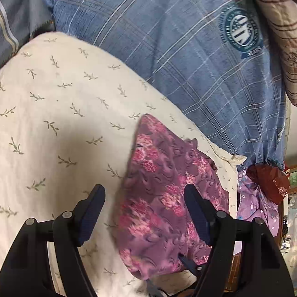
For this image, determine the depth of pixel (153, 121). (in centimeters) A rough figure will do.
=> 26 cm
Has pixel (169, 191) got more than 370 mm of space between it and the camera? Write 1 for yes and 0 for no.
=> 0
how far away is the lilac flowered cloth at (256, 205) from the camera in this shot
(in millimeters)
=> 517 mm
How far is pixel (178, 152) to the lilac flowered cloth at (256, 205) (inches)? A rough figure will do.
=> 25 in
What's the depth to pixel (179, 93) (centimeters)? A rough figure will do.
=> 32 cm
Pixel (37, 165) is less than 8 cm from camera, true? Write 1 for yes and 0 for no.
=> 0
